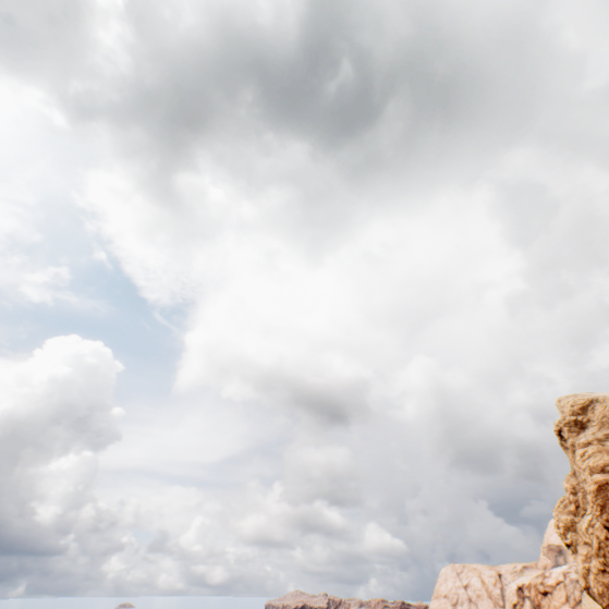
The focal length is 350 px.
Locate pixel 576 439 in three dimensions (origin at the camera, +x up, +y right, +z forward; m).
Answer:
(-14.89, 30.22, 38.17)

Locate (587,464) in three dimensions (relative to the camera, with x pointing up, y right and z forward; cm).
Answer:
(-1503, 2677, 3255)

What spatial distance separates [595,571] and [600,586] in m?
0.93

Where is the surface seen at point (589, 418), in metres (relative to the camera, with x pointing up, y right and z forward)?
(-12.68, 31.81, 38.31)

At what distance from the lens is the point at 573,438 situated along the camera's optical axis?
127ft

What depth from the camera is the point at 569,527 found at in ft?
105

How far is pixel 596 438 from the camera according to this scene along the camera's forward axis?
36093mm

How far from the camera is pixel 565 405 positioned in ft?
136

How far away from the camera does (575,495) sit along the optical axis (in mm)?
32392

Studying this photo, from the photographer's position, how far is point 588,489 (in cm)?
2806

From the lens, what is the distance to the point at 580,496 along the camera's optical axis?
3198 centimetres

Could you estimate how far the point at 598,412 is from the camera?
37.8m

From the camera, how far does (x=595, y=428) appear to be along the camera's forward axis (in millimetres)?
37044

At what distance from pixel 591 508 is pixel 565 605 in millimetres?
82990
